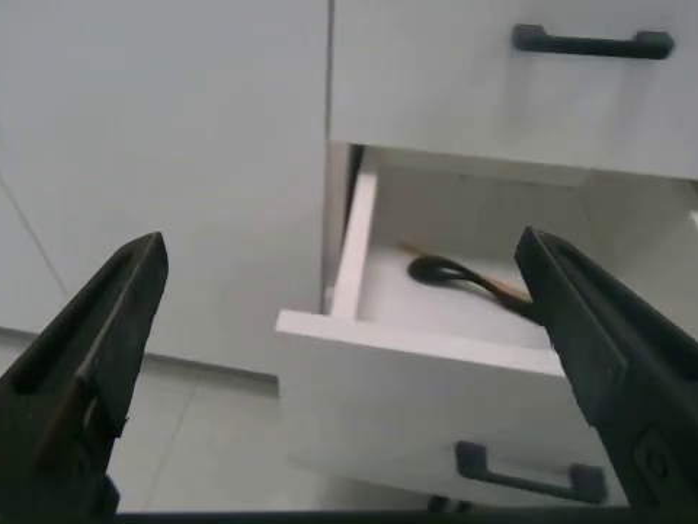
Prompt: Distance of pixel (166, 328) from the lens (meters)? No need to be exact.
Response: The depth is 0.69 meters.

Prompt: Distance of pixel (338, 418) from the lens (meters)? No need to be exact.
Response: The depth is 0.36 meters.

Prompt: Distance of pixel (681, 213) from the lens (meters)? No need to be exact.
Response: The depth is 0.48 meters.

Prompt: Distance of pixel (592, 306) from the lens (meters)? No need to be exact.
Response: The depth is 0.10 meters.

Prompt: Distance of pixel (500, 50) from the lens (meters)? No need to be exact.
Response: The depth is 0.39 meters.

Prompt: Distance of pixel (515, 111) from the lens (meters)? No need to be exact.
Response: The depth is 0.42 meters.

